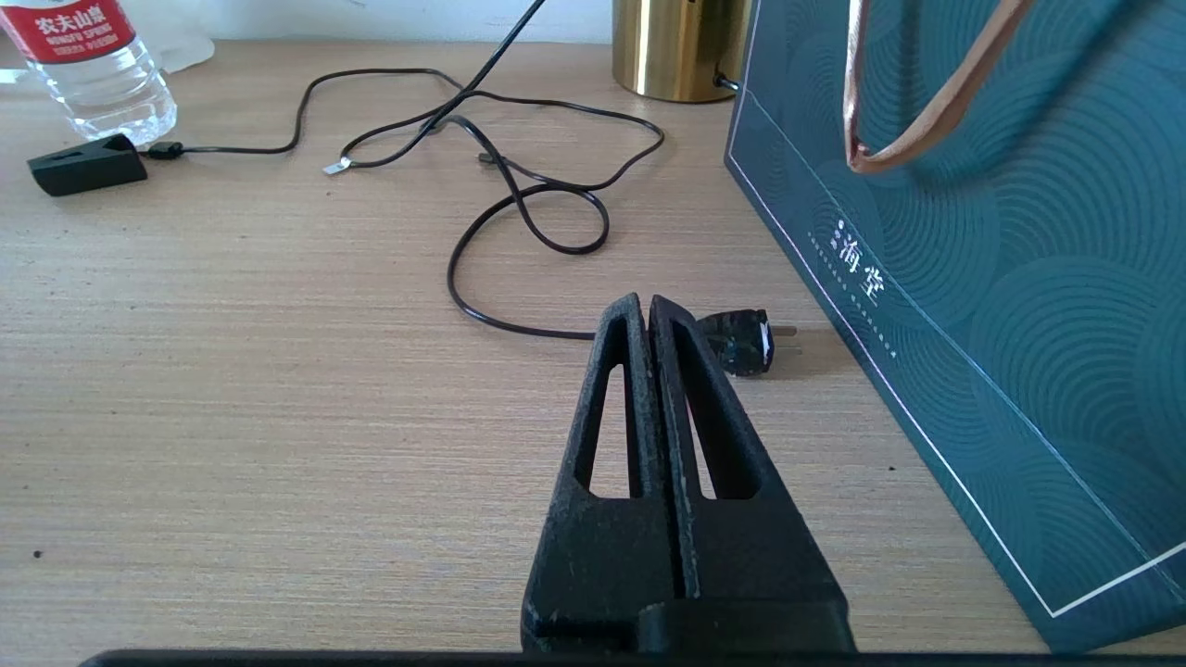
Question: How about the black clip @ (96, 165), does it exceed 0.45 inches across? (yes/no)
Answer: Yes

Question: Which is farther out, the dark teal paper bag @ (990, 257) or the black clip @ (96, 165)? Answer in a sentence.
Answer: In this photo, of the dark teal paper bag @ (990, 257) and the black clip @ (96, 165), the more distant one is the black clip.

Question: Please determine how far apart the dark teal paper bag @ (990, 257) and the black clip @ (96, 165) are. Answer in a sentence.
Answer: From the dark teal paper bag @ (990, 257) to the black clip @ (96, 165) it is 19.4 inches.

